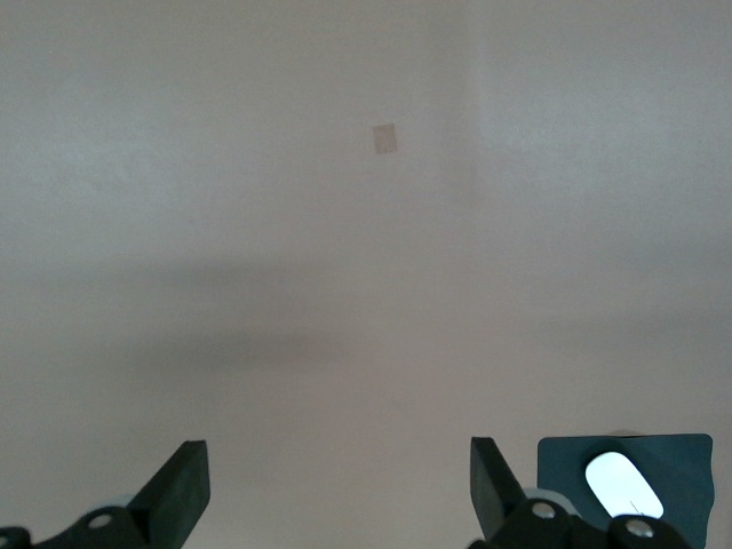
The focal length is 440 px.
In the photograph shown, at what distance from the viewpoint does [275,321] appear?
1.692ft

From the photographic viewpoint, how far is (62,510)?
1.868ft

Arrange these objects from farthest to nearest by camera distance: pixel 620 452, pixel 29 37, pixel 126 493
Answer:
pixel 126 493, pixel 620 452, pixel 29 37

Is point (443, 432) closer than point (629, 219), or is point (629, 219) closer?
point (629, 219)

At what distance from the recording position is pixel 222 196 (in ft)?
1.61

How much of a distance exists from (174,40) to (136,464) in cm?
50.2

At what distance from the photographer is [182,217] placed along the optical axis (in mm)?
497

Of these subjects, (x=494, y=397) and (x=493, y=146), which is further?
(x=494, y=397)

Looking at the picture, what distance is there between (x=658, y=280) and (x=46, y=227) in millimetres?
696

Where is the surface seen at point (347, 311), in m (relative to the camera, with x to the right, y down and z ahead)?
(-0.026, 0.037, 0.511)

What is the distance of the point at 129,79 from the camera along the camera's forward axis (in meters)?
0.47

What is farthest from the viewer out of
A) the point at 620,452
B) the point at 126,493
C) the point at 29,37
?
the point at 126,493

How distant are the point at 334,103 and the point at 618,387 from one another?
45.6 centimetres

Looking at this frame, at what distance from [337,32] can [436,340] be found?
1.144ft

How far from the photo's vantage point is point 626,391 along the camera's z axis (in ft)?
1.69

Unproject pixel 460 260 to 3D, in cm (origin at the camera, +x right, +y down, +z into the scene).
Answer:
(10.1, -2.2, 49.5)

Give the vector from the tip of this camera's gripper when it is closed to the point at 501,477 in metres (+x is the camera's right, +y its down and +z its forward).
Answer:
(0.046, -0.008, -0.044)

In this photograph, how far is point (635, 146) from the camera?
0.47 metres

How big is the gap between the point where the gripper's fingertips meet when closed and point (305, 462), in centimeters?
42.2

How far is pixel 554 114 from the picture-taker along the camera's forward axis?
1.522ft

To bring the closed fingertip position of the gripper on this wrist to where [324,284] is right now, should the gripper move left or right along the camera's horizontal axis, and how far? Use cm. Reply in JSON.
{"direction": "left", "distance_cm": 4.1}

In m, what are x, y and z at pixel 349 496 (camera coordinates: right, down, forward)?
(-0.025, 0.273, 0.553)

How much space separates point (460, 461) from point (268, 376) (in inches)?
10.04

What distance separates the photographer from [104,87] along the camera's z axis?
0.47m

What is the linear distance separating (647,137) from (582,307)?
19.2 centimetres

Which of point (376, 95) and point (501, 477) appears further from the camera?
point (376, 95)

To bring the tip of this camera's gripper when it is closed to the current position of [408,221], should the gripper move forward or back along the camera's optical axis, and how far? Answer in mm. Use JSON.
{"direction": "forward", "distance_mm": 326}
